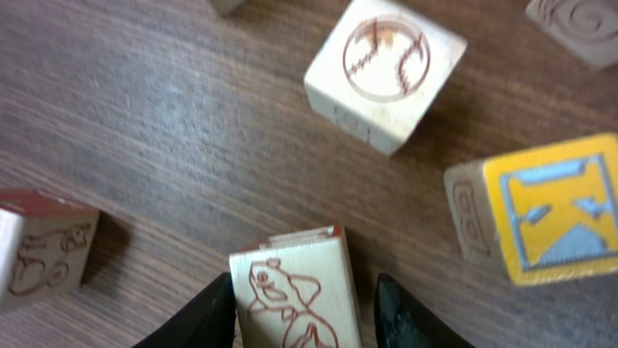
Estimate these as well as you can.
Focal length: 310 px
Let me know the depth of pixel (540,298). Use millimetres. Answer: 98 mm, roughly.
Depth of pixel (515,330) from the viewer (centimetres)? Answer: That's 10 cm.
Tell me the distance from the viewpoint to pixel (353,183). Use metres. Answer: The depth is 0.11 m.
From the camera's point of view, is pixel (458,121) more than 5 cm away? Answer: Yes.
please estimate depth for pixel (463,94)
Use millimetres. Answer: Approximately 104 mm.
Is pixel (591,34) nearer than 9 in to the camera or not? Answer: Yes.
